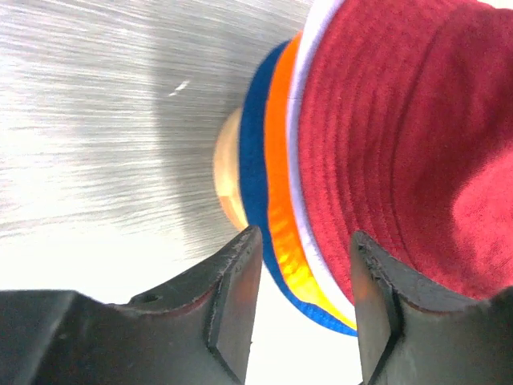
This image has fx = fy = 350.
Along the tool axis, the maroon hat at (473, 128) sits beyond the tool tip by 3.5 centimetres.
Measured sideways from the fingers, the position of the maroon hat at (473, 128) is 7.3 centimetres to the right.
